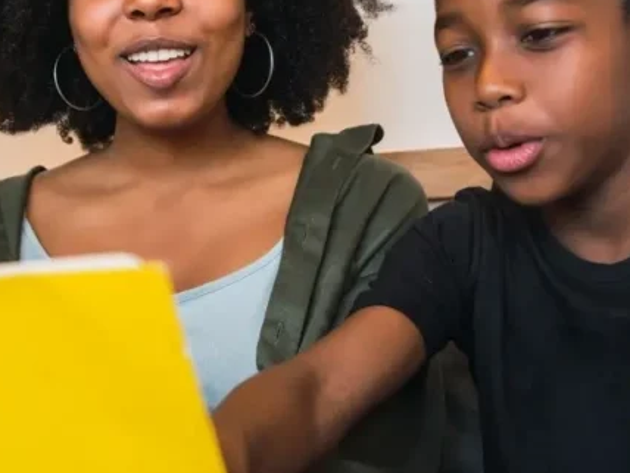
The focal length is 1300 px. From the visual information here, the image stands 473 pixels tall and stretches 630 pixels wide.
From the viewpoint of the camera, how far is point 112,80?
42.8 inches

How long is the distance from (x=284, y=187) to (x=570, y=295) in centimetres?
31

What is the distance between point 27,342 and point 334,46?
2.72 feet

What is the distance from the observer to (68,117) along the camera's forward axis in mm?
1283

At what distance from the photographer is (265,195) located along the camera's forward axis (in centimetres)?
113

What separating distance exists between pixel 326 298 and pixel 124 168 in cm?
27

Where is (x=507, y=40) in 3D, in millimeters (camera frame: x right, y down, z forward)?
(125, -128, 865)

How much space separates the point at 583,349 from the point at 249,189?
1.16ft

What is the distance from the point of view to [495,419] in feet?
3.08

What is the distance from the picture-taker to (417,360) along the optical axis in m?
0.92

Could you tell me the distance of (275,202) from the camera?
1123 mm

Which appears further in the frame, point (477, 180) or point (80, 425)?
point (477, 180)

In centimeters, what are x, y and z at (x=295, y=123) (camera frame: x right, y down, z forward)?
(-2, -11, 128)

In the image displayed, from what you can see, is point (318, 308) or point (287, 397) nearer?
point (287, 397)

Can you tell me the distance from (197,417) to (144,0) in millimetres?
631

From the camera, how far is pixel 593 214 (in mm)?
918

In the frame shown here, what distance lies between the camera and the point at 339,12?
1.23m

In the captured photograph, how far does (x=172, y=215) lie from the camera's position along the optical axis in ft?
3.72

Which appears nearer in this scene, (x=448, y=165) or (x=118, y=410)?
(x=118, y=410)

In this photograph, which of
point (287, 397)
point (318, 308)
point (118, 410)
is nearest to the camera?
point (118, 410)

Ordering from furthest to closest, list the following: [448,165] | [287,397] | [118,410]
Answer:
1. [448,165]
2. [287,397]
3. [118,410]

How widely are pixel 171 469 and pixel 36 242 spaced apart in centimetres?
69

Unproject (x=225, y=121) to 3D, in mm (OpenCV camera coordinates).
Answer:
(-82, -106, 1190)
